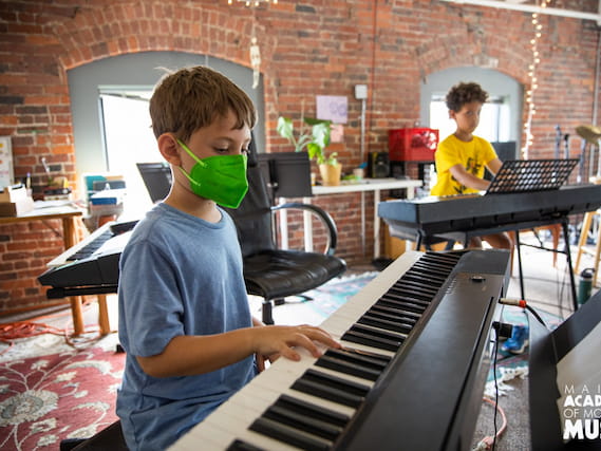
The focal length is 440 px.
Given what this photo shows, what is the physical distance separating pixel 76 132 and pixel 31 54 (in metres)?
0.63

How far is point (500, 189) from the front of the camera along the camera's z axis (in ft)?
7.08

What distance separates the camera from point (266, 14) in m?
4.08

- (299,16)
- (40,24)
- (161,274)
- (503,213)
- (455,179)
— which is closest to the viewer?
(161,274)

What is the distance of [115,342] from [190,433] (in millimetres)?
2498

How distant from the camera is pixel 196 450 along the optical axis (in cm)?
51

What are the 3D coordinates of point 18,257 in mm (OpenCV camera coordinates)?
(-2225, 250, 3546)

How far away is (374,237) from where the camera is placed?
15.3 feet

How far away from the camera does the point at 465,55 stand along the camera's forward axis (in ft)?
16.6

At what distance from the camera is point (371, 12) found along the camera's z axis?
14.8ft

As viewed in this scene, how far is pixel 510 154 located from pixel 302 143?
95.4 inches

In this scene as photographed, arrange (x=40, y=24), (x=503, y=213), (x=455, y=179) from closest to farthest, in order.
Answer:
(x=503, y=213) < (x=455, y=179) < (x=40, y=24)

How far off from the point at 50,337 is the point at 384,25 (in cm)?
413

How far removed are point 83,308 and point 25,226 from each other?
2.64 ft

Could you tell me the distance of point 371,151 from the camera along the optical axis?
470 centimetres

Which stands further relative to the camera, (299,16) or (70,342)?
(299,16)

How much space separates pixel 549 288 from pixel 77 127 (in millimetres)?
4043

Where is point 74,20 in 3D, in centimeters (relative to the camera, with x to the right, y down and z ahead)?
(-175, -159, 348)

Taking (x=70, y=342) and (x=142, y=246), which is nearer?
(x=142, y=246)

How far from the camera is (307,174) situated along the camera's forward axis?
10.7 ft

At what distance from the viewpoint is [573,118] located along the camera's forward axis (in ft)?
19.6

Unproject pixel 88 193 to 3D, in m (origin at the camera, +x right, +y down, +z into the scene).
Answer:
(-1.54, -0.23, 3.25)

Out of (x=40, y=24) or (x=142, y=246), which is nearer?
(x=142, y=246)
